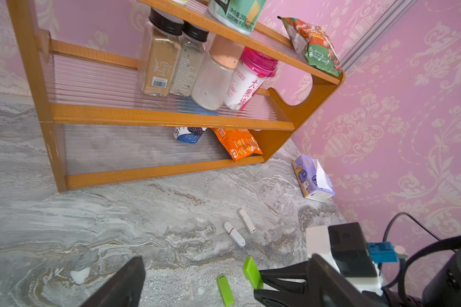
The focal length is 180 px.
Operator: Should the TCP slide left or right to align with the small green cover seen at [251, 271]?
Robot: Right.
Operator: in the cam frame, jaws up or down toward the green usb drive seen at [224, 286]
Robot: Down.
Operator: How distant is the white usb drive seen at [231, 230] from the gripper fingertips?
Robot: About 31.0 centimeters.
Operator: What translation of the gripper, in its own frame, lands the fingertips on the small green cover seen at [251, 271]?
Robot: Right 2.9 centimeters / down 12.1 centimeters / forward 7.6 centimeters.
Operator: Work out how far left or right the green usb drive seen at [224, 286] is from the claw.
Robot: Left 0.4 centimeters.
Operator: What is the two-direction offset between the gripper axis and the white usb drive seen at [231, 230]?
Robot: Right 1.1 centimeters / down 21.4 centimeters.
